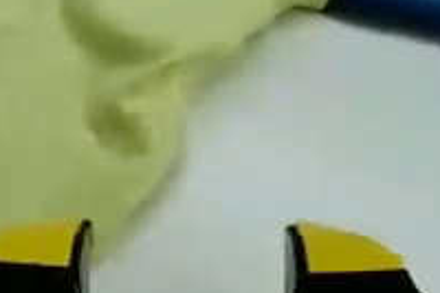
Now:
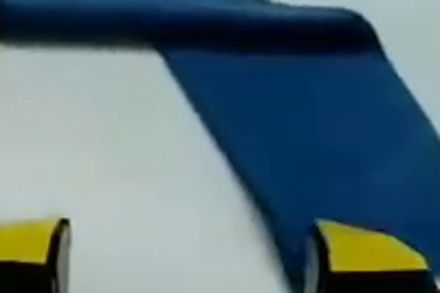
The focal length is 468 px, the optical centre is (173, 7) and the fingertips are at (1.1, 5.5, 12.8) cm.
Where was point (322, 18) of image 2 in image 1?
out of view
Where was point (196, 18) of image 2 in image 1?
out of view
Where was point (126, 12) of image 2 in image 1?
out of view
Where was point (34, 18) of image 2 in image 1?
[375, 1]
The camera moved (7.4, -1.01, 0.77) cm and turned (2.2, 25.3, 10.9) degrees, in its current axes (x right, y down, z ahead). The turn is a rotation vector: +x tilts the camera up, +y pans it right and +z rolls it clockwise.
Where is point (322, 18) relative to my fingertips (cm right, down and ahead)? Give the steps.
Match in image 1: out of view, so can't triangulate
Depth by eye ≈ 23.3 cm
Right of the camera ≈ 7.7 cm
Down from the camera ≈ 0.6 cm
Offset = (right, down, depth) − fingertips = (7.7, 0.6, 23.3) − (1.1, 5.5, 12.8) = (6.6, -4.9, 10.5) cm
Is that point where the fingertips would close? no
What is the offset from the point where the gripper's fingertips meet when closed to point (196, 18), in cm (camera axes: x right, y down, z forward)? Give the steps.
Match in image 1: out of view, so can't triangulate
Depth by eye ≈ 24.4 cm
Right of the camera = (x − centre x) × depth ÷ focal length = (196 − 173) × 24.4 ÷ 468 = 1.2 cm
Down from the camera = (y − centre y) × depth ÷ focal length = (18 − 7) × 24.4 ÷ 468 = 0.6 cm
Offset = (right, down, depth) − fingertips = (1.2, 0.6, 24.4) − (1.1, 5.5, 12.8) = (0.1, -4.9, 11.6) cm
Is that point where the fingertips would close? no
